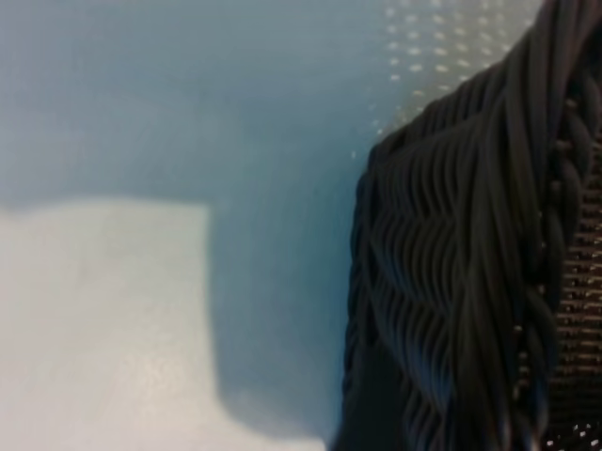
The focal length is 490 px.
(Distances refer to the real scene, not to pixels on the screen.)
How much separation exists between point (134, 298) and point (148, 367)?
2.6 cm

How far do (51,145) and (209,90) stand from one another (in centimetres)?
5.2

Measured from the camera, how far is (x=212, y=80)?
0.167m

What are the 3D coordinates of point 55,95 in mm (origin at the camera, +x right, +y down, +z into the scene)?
(-76, -35, 147)

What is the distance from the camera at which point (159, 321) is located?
0.562 ft

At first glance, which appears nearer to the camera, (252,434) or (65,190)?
(65,190)

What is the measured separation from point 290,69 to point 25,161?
0.092m

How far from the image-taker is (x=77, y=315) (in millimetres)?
160

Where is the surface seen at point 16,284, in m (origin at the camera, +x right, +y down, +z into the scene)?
(-0.090, 0.022, 0.151)

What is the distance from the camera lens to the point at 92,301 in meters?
0.161

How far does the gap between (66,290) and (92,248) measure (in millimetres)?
16

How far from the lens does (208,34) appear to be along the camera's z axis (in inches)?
6.45

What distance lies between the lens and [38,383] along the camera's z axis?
158 millimetres

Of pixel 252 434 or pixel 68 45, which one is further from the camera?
pixel 252 434

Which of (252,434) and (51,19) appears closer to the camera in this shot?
(51,19)

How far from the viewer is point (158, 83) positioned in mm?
160

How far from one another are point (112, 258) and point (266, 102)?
0.076 metres

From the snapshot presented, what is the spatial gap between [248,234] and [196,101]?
0.050 metres

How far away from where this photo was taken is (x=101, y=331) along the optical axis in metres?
0.164

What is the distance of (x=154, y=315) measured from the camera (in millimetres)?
170

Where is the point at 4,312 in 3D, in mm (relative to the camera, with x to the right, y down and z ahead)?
(-93, 31, 151)
